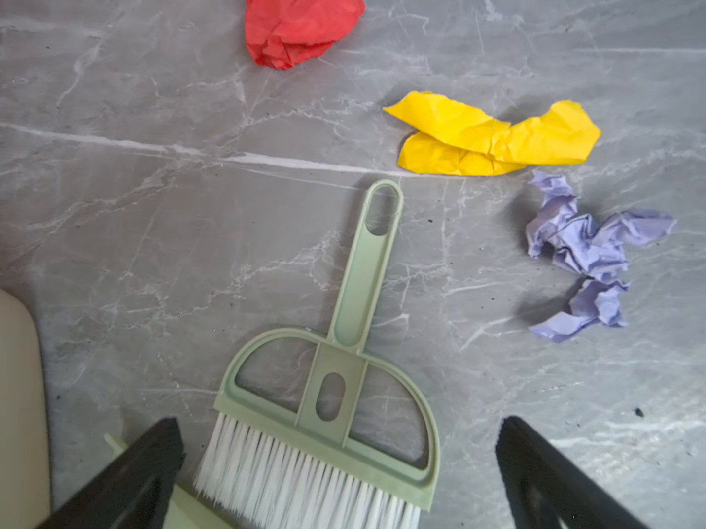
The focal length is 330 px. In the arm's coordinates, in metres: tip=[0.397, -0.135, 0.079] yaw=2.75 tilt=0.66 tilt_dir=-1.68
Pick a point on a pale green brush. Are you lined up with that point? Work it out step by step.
Pale green brush: pixel (329, 408)
Where the gripper would land, going straight down: (367, 385)
Gap right in the image: about -0.018 m
Gap up in the image: about -0.011 m
Image right, in the arm's axes = (cos(yaw), sin(yaw)) = (cos(2.75), sin(2.75)) = (-0.924, 0.382)
Image up, in the arm's axes = (-sin(yaw), cos(yaw)) = (-0.382, -0.924)
Move = gap right * image right + gap up * image up = -0.018 * (-0.924, 0.382) + (-0.011) * (-0.382, -0.924) = (0.021, 0.003) m
New position = tip + move = (0.397, -0.135) + (0.021, 0.003) = (0.418, -0.132) m
Length of the move = sqrt(0.021^2 + 0.003^2) = 0.021 m
Lined up (within 0.02 m)? 0.021 >= 0.02, so no
